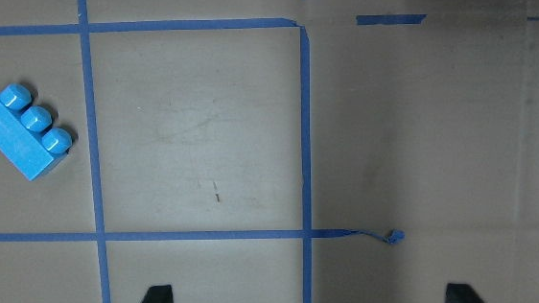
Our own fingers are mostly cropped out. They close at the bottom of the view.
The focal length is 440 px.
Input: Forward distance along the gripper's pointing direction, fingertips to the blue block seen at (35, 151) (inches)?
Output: To be level with the blue block seen at (35, 151), the gripper must still advance 12.4 inches.
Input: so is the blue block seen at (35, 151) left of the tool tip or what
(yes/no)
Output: yes
